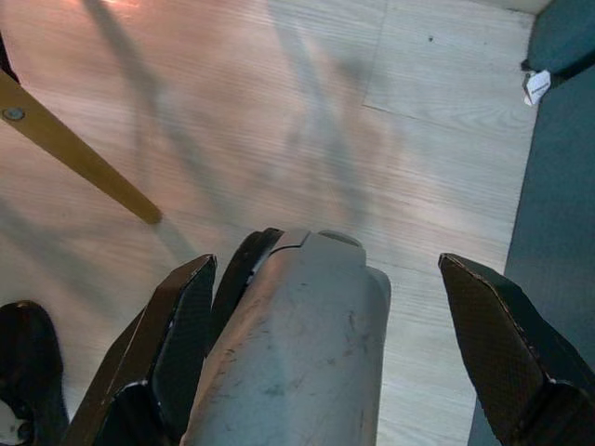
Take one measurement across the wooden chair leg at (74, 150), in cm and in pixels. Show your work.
Physical size: about 2.7 cm
Endpoints: (64, 163), (83, 141)
Apparent size = sqrt((83 - 64)^2 + (163 - 141)^2) = 29 px
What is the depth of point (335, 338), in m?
0.135
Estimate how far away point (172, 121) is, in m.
0.550
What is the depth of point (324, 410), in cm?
11.1
